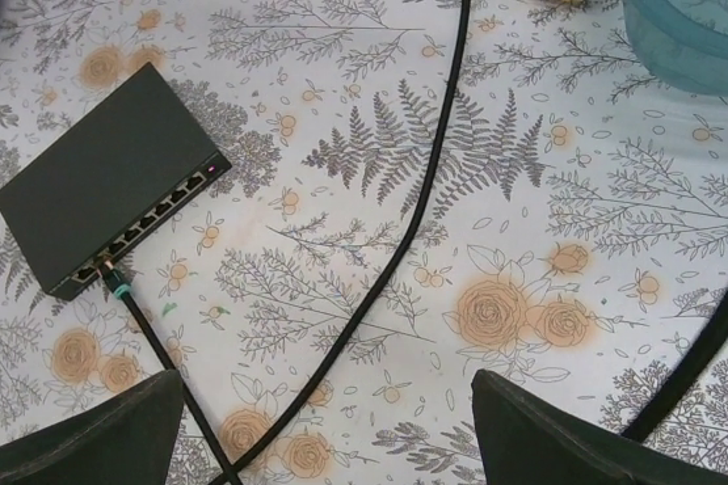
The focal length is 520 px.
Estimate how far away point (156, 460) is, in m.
0.127
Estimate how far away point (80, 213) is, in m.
0.363
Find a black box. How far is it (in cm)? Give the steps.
Location: (137, 157)
Edge pixels: (24, 252), (190, 114)
Size in the image = sqrt((190 - 24)^2 + (252 - 114)^2) = 216 px
Actual size: about 15.6 cm
Depth = focal length * actual size / size in the image = 520 * 15.6 / 216 = 37.6 cm
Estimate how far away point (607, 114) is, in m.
0.316
